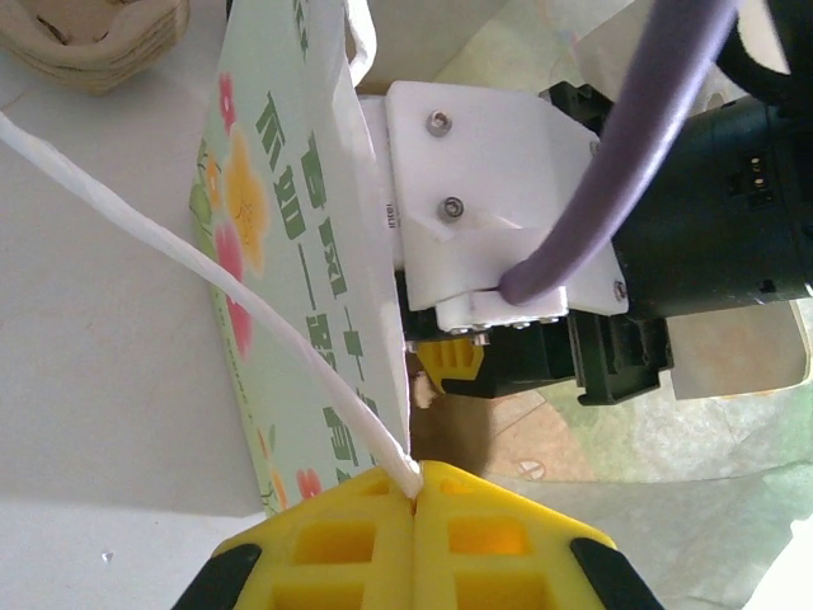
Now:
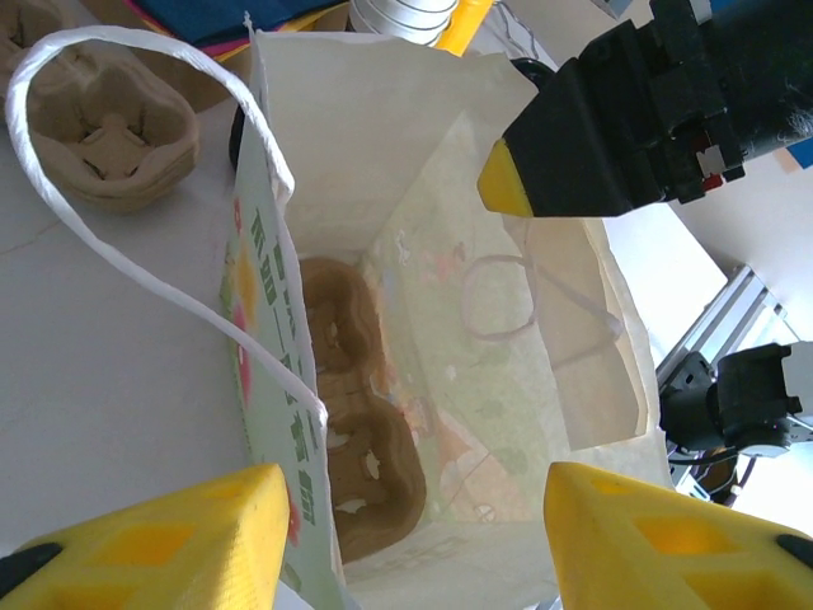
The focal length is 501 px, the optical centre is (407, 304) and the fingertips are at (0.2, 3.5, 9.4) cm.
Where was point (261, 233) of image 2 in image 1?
[276, 131]
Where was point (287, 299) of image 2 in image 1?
[327, 237]
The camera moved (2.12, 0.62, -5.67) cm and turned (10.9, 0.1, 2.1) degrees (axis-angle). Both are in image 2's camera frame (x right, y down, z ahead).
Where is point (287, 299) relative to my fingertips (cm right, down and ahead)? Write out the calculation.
Same point in image 1: (327, 237)
Lens distortion: small
Corrected for the turn = (327, 237) rotated by (-10.9, -0.1, -2.1) degrees = (326, 336)
Disparity in x = 326 - 287 = 39 px
Pixels from centre = 326 - 407 = -81 px
Depth = (focal length * move right - pixels from centre * move ahead) / disparity = (501 * 2.12 - (-81) * (-5.67)) / 39 = (1062.12 - 459.27) / 39 = 602.85 / 39 = 15.5 cm
Right of the camera = (x - centre x) * depth / focal length = (287 - 407) * 15.5 / 501 = -3.7 cm
Down from the camera = (y - centre y) * depth / focal length = (299 - 304) * 15.5 / 501 = -0.2 cm
From the fingertips = (right, down, depth) - fingertips = (-3.7, -0.2, 15.5) - (0.2, 3.5, 9.4) = (-3.9, -3.7, 6.1) cm
If I closed now, would that point be between the fingertips? no
